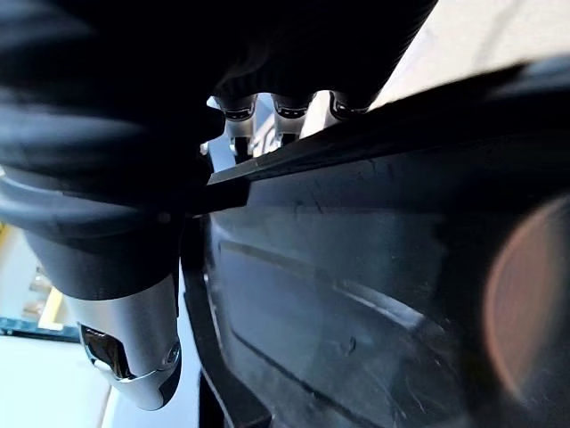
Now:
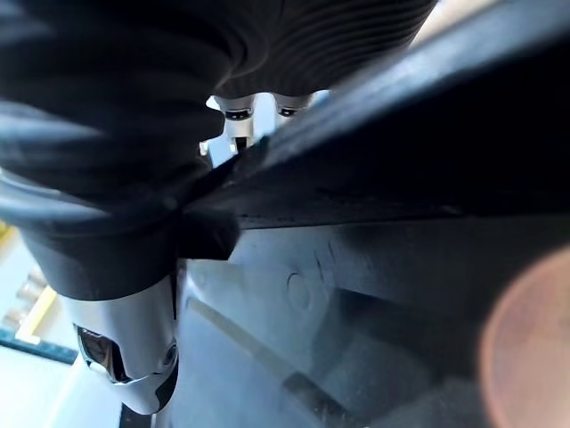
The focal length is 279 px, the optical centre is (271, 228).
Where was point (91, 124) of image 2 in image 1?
on the gripper
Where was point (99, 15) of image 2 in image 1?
on the gripper
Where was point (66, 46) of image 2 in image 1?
on the gripper
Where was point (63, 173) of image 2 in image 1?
on the gripper
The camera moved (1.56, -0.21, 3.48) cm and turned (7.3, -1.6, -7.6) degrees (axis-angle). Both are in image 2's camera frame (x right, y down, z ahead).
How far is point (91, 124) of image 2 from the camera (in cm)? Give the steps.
Match in image 1: it moves with the camera, so can't triangulate
Depth by eye ≈ 4.6 cm
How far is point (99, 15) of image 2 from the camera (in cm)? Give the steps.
Match in image 1: it moves with the camera, so can't triangulate
Depth by eye ≈ 3.8 cm
